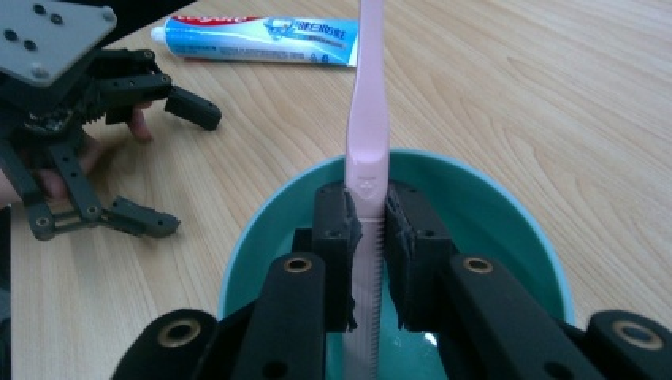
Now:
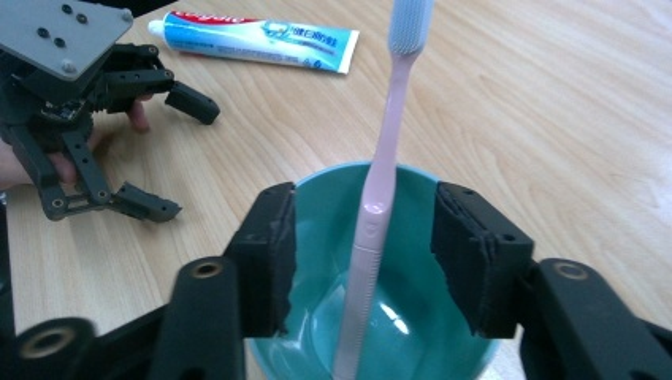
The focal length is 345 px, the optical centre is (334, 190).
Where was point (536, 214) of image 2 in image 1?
[587, 213]
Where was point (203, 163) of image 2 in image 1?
[206, 172]
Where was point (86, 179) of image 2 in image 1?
[74, 195]
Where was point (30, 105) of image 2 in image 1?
[11, 117]
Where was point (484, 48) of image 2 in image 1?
[510, 27]
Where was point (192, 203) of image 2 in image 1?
[194, 215]
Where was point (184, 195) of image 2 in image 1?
[186, 207]
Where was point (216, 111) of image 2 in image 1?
[217, 115]
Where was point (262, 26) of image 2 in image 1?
[265, 23]
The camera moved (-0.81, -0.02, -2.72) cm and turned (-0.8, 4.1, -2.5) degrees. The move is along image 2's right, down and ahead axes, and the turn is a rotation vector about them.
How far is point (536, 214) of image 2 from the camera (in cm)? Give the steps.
Match in image 1: (587, 213)
Lens distortion: small
With the camera's turn undone = (587, 213) rotated by (0.8, -4.1, 2.5) degrees = (550, 217)
Disparity in x = 550 - 536 = 14 px
Pixels from centre = 550 - 334 = 216 px
Depth = (focal length · move right - pixels from centre · move ahead) / disparity = (345 · (-0.81) - 216 · (-2.72)) / 14 = (-279.45 - (-587.52)) / 14 = 308.07 / 14 = 22.0 cm
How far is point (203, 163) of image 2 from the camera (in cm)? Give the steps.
Match in image 1: (206, 172)
Lens distortion: small
With the camera's turn undone = (206, 172) rotated by (0.8, -4.1, 2.5) degrees = (178, 160)
Disparity in x = 178 - 203 = -25 px
Pixels from centre = 178 - 334 = -156 px
Depth = (focal length · move right - pixels from centre · move ahead) / disparity = (345 · (-0.81) - (-156) · (-2.72)) / (-25) = (-279.45 - 424.32) / (-25) = -703.77 / (-25) = 28.2 cm
